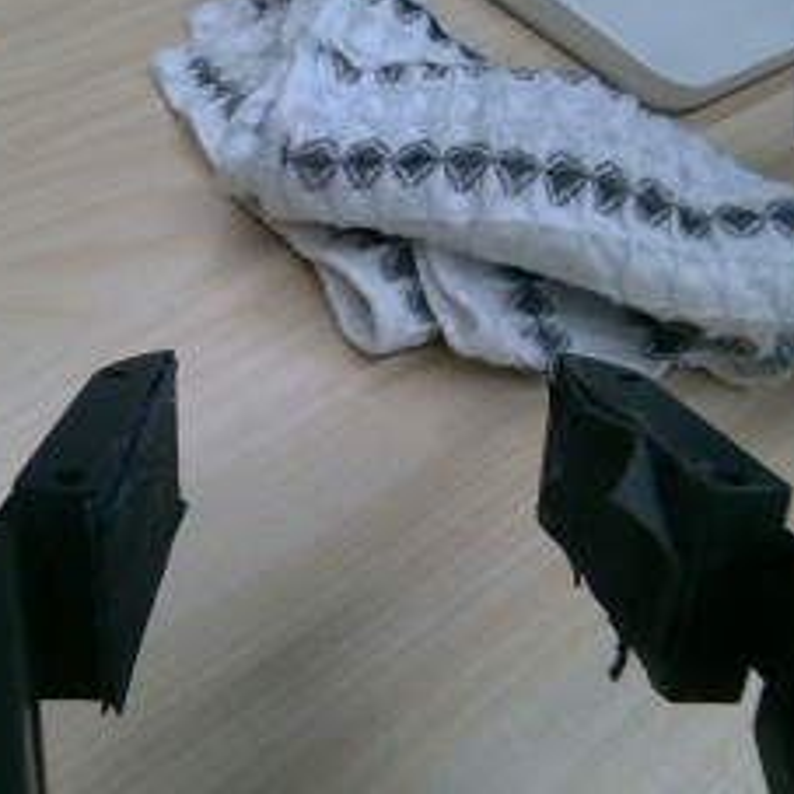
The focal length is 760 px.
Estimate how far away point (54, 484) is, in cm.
7.0
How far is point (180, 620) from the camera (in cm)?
13.3
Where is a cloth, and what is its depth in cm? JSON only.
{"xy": [515, 218], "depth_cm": 15.4}
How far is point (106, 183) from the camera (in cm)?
19.7
